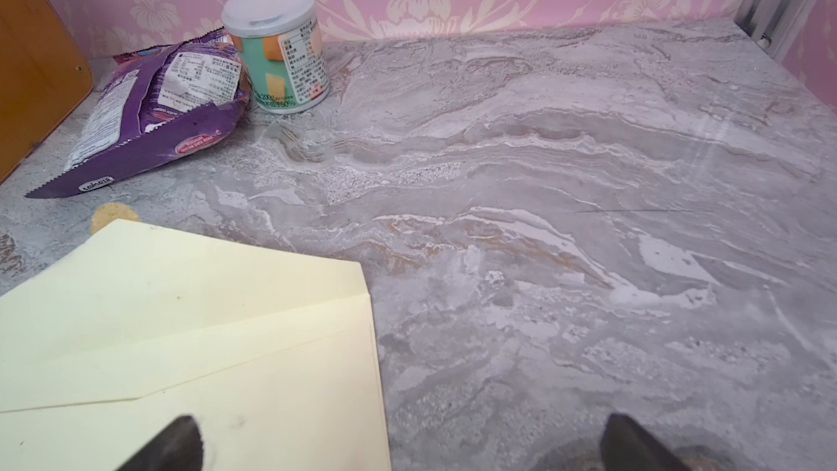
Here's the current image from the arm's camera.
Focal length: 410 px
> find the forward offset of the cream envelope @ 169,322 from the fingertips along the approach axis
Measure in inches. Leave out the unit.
4.0
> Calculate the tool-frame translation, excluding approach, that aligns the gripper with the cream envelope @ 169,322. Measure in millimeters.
left: 119 and down: 58
